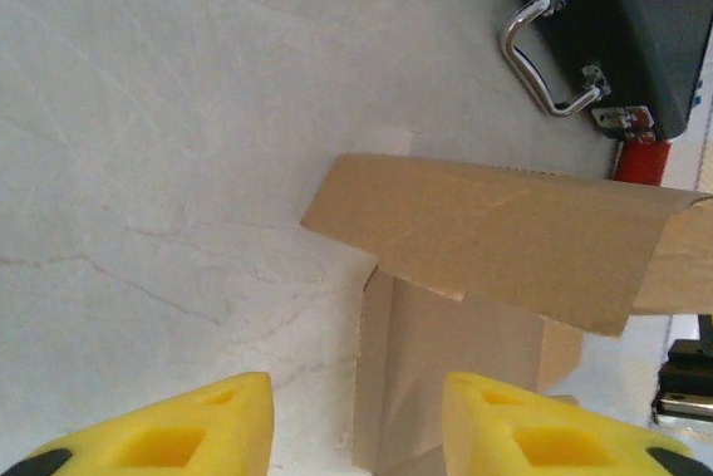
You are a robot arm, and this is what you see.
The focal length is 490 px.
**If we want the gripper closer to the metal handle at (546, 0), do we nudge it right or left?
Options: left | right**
right

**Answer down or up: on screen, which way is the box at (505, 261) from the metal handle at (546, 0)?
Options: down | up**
down

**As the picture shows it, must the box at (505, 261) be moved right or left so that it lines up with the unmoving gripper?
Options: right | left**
left

